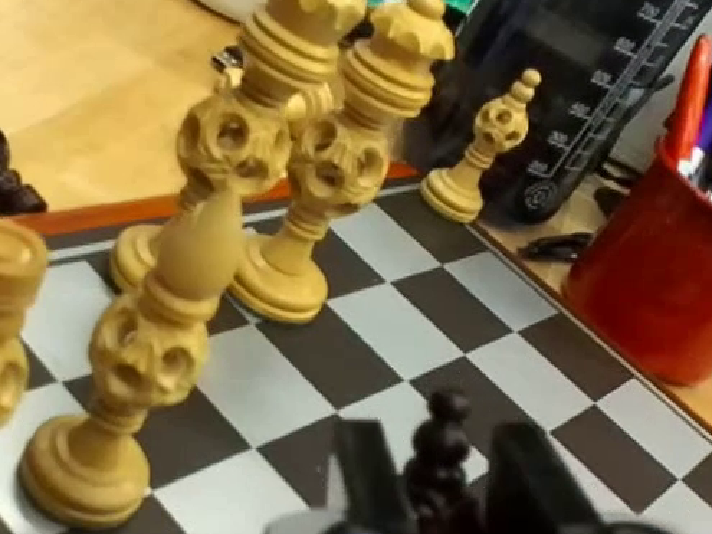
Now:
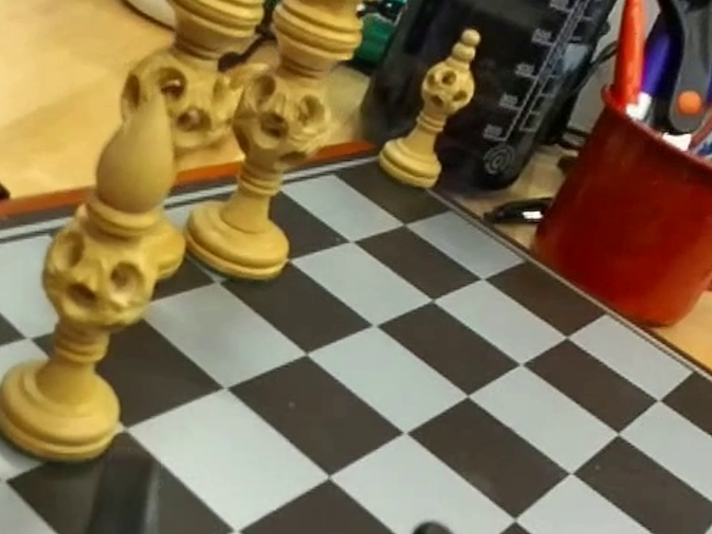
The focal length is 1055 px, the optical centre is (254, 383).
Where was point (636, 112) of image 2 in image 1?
[687, 168]
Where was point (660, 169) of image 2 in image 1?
[705, 231]
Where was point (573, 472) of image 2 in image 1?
out of view
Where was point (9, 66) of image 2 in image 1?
[52, 51]
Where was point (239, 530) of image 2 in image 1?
out of view
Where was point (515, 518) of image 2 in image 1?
out of view
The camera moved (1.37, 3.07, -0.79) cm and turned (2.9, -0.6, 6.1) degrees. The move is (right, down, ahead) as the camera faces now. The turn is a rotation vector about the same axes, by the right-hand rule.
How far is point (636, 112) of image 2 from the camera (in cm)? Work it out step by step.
Same point in image 1: (687, 168)
Lens distortion: small
With the camera's turn undone = (687, 168) rotated by (-2.9, 0.6, -6.1) degrees = (673, 177)
Shift in y = 177 - 112 = 65 px
Pixels from centre = 177 - 383 = -206 px
Depth = (focal length · move down - pixels from centre · move ahead) / shift = (1055 · 3.07 - (-206) · (-0.79)) / 65 = (3238.85 - 162.74) / 65 = 3076.11 / 65 = 47.3 cm
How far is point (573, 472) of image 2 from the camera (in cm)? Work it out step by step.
Same point in image 1: out of view, so can't triangulate
Depth by eye ≈ 32.2 cm
